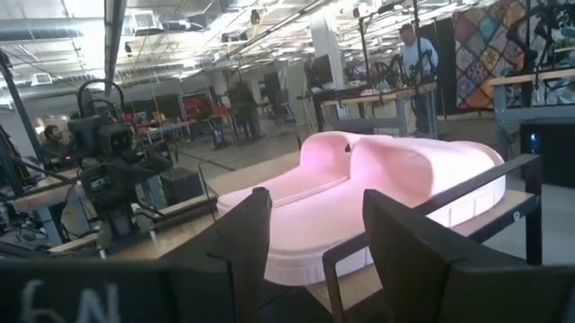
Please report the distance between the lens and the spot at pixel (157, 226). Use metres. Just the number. 0.71
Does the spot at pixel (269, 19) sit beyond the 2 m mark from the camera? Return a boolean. True
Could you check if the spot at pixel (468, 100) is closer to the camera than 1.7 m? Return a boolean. False
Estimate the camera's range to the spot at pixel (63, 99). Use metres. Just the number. 4.05
